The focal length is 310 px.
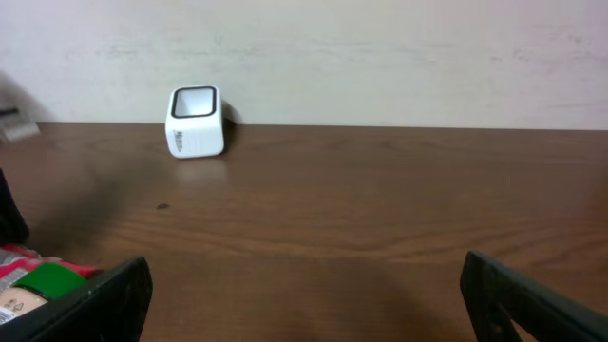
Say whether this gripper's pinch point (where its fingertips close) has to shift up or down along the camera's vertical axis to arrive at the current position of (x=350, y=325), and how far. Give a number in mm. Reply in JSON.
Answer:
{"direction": "down", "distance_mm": 95}

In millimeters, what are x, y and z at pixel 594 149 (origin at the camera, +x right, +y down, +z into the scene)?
(489, -33, 510)

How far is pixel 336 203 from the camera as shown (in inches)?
15.63

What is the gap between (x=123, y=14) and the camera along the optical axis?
0.542 metres

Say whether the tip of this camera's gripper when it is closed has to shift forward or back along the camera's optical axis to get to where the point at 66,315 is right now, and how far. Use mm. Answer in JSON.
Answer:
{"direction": "back", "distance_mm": 30}

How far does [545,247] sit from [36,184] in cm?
66.4

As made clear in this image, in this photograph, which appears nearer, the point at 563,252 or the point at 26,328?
the point at 26,328

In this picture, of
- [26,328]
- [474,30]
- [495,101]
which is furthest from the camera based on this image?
[495,101]

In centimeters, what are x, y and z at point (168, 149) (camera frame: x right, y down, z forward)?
(-23.2, -3.5, 53.8)

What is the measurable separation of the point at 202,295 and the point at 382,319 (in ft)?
0.526

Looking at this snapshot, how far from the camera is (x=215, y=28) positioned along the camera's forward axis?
539 mm

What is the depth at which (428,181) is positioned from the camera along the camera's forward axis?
43.5 cm

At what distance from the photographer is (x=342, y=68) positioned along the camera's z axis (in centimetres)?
55.6

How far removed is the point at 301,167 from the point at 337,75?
201 mm

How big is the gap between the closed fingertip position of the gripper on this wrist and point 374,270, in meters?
0.230

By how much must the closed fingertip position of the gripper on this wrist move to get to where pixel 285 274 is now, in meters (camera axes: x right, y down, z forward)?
(-0.015, 0.067, 0.207)

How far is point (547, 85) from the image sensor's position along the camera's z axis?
0.538m

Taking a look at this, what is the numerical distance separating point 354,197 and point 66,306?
1.190 ft

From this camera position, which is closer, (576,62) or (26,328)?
(26,328)

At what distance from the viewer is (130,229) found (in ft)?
1.184

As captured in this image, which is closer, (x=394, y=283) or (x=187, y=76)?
(x=394, y=283)

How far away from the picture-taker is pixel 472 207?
384 millimetres

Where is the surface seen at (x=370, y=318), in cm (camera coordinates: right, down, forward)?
(5.8, 12.6, 26.0)

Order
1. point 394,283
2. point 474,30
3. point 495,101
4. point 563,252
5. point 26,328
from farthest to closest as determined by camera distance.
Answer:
point 495,101
point 474,30
point 563,252
point 394,283
point 26,328

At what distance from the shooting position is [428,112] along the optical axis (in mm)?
584

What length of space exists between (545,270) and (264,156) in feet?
1.268

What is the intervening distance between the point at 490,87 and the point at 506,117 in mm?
72
